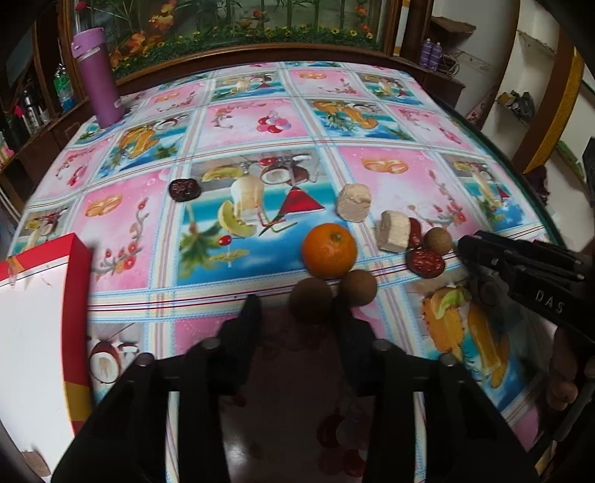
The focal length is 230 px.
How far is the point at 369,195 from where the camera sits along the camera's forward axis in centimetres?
14.8

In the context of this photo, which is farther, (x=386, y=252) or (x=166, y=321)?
(x=386, y=252)

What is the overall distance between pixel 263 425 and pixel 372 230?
0.145m

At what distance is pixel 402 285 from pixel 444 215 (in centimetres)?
9.4

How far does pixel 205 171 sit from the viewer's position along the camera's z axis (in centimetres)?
19.0

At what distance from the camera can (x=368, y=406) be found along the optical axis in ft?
0.313

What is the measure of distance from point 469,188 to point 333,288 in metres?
0.214

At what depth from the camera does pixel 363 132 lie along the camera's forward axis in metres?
0.241

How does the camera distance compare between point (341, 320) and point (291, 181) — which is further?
point (291, 181)

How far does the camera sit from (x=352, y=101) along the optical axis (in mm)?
303

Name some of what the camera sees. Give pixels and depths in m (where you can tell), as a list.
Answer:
- brown longan [311,301]: 0.108 m
- purple bottle [99,78]
- orange mandarin [329,251]: 0.121 m

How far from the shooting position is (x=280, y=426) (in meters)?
0.089

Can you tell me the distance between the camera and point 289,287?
0.134 metres

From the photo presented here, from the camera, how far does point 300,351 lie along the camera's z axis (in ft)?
0.372

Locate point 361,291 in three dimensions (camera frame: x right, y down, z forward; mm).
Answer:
(35, 25, 116)

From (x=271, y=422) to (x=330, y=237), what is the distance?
0.343ft

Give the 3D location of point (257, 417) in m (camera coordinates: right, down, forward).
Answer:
(-0.019, 0.088, 0.092)

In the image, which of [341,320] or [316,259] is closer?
[341,320]
